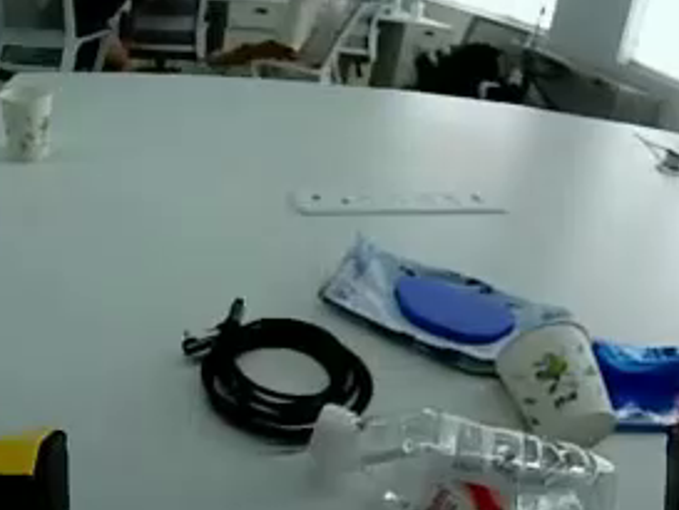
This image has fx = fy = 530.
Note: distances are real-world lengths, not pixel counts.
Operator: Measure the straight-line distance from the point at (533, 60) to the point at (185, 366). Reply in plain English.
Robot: Around 294.0 cm, point to point.
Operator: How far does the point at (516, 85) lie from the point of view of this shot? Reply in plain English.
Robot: Roughly 281.3 cm from the viewpoint.
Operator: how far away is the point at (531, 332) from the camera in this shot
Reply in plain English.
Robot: Somewhere near 35.8 cm.
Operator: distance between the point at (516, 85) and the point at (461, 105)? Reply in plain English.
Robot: 188.6 cm
